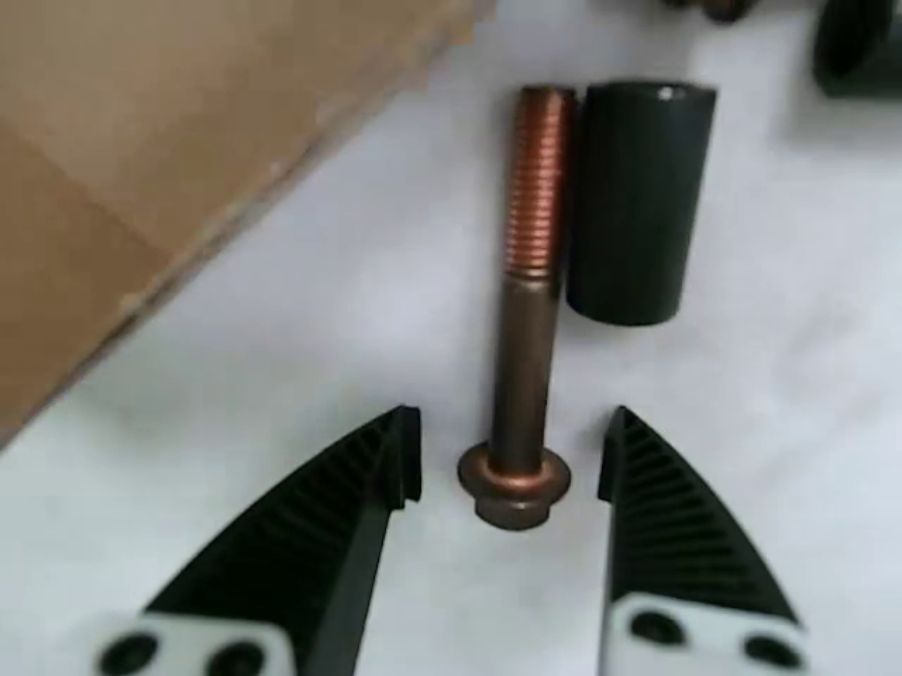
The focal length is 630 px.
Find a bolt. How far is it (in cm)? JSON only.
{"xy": [522, 354], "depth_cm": 12.1}
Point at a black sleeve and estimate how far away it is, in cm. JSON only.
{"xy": [641, 197], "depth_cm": 10.3}
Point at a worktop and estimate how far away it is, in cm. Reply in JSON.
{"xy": [789, 354], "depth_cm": 12.7}
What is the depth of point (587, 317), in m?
0.114
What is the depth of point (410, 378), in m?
0.130
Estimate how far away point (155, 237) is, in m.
0.121
